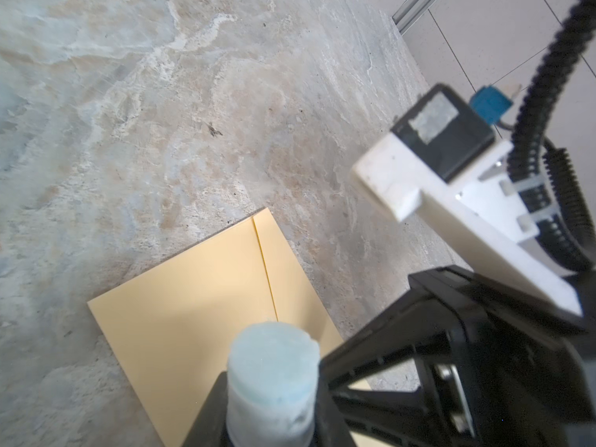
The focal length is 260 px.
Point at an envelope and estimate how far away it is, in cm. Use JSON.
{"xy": [171, 319], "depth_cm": 12.2}
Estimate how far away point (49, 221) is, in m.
0.11
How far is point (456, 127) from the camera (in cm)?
10.1
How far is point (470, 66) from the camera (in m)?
0.51
